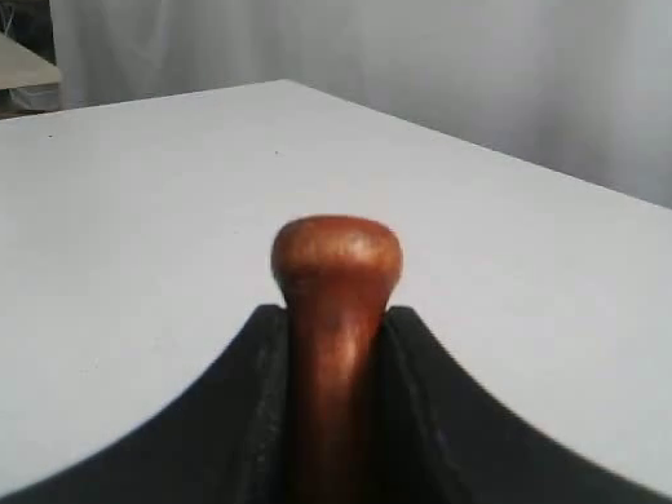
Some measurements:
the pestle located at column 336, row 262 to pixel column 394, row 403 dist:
1.3 in.
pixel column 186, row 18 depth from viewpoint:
52.4 in.
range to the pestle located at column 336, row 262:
4.3 in.
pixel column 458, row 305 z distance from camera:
17.1 in.
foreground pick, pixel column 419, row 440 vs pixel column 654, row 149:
Pixel column 419, row 440.
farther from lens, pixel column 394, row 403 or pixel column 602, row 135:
Pixel column 602, row 135.
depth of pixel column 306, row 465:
2.6 in.
